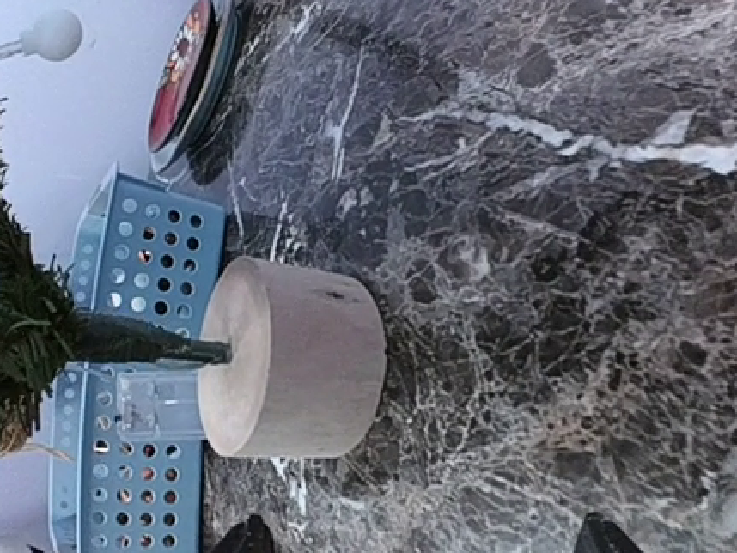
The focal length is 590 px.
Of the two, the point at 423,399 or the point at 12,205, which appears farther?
the point at 12,205

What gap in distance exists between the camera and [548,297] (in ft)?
0.53

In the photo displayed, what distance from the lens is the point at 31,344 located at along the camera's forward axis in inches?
6.01

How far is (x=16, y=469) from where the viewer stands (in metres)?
0.63

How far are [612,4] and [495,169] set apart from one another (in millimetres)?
66

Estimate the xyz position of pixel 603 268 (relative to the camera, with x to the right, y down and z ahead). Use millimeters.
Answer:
(62, -2, 147)

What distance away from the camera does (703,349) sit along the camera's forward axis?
119mm

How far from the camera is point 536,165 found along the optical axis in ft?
0.57

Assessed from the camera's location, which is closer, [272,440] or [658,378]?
[658,378]

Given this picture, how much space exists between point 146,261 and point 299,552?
0.20m

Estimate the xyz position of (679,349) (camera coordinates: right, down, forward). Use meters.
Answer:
(0.073, 0.018, 0.125)

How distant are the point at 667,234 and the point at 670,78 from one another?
43mm

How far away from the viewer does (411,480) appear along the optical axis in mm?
196

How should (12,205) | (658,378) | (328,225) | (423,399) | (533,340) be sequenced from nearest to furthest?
(658,378), (533,340), (423,399), (328,225), (12,205)

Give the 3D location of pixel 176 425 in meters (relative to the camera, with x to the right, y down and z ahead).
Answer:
(-0.093, 0.071, 0.267)

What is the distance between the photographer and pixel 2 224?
6.94 inches

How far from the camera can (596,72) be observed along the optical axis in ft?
0.52

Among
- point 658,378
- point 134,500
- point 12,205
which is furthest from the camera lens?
point 12,205

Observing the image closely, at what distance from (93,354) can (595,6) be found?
0.20m

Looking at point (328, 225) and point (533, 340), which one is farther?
point (328, 225)

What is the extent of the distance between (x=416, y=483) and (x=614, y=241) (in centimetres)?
10.6

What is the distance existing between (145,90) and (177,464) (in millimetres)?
555

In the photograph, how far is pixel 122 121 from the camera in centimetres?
71.2
